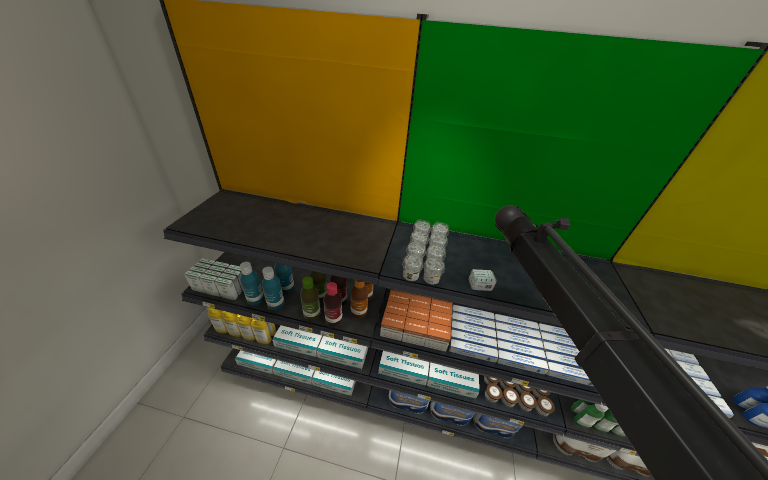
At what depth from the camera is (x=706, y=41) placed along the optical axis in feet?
2.645

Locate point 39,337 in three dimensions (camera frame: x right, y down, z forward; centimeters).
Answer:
(-138.9, 39.3, 116.6)

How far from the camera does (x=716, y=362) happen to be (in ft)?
4.006

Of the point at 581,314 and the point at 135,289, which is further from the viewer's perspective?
the point at 135,289

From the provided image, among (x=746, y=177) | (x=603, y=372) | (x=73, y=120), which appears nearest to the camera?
(x=603, y=372)

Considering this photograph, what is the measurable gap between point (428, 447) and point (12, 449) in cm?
179.7

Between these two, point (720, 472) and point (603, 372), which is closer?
point (720, 472)

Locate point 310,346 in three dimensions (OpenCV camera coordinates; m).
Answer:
(-0.362, 0.524, 1.423)

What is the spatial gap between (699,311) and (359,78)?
1436 millimetres

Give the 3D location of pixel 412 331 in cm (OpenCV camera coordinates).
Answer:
(11.3, 36.2, 114.5)

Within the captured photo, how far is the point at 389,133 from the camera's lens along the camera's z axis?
1.092 m

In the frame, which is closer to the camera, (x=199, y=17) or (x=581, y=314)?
(x=581, y=314)

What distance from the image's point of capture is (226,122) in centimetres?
121.8

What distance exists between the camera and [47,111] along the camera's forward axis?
1061 mm

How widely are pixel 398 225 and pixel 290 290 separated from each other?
0.588 m

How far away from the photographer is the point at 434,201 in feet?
3.997

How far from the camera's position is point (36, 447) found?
122.8 cm

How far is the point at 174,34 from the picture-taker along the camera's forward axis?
1.055m

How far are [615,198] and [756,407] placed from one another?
0.877 metres

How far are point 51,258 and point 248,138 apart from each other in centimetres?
90.8

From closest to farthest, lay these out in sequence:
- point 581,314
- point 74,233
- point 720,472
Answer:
point 720,472 → point 581,314 → point 74,233

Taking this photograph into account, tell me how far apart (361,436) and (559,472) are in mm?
1064

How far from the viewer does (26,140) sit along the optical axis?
102.2 centimetres
